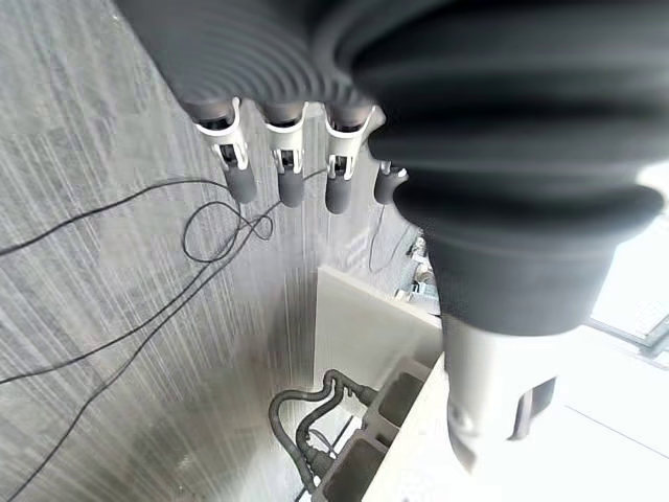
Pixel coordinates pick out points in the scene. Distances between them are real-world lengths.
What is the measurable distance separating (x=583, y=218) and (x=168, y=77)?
0.11 m

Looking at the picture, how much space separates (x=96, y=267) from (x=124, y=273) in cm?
6.1

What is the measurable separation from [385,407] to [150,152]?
3.247 feet

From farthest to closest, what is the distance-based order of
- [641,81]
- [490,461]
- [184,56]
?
[490,461], [184,56], [641,81]

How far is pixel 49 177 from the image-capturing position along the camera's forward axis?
0.54m

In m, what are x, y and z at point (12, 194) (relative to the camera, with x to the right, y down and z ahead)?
(-0.516, -0.116, 0.509)

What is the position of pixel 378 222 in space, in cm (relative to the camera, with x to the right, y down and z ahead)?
(22.1, -26.5, 187.6)

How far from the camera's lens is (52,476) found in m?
0.77

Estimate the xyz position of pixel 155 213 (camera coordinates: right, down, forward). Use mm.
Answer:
(-408, -119, 722)

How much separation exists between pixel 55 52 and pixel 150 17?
2.005ft

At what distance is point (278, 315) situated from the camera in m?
1.36

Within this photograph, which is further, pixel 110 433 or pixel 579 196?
pixel 110 433

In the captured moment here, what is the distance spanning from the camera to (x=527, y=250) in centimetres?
6.7

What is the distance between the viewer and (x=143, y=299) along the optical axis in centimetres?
78.8

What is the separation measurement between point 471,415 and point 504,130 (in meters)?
0.10

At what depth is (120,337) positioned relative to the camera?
78.1 centimetres

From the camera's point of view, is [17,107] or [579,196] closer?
[579,196]

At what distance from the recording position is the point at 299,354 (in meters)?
1.71

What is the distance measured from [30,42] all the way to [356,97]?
63.2cm

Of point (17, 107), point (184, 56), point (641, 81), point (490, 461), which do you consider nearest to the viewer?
point (641, 81)

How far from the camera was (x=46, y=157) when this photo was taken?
20.72 inches

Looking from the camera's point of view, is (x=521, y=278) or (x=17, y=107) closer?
(x=521, y=278)

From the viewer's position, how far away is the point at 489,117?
2.51 inches
